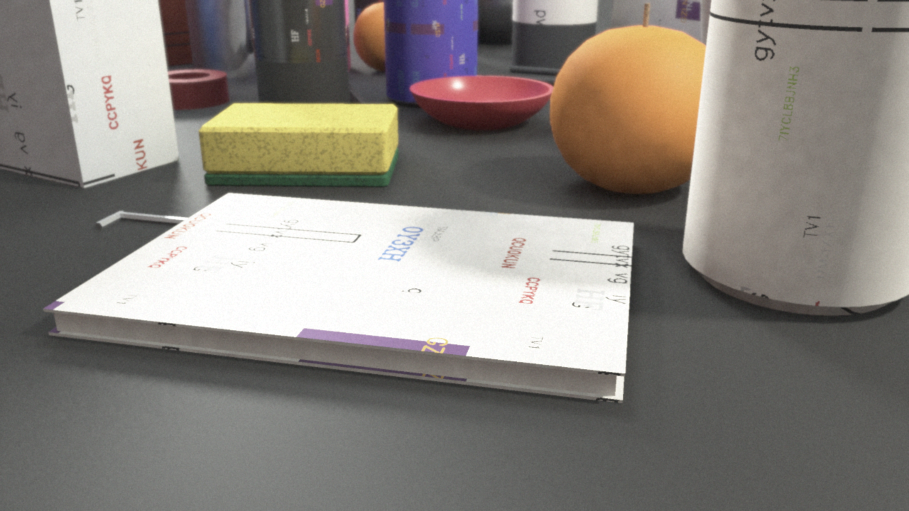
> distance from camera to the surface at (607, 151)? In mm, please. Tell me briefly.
Somewhere near 346 millimetres.
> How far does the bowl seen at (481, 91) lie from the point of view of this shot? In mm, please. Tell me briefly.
About 548 millimetres from the camera.
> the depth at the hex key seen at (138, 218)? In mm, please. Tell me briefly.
Estimated at 341 millimetres.
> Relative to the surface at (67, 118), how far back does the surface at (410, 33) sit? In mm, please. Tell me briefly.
The surface at (410, 33) is farther by 165 millimetres.
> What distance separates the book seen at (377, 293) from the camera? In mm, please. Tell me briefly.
The depth is 253 millimetres.
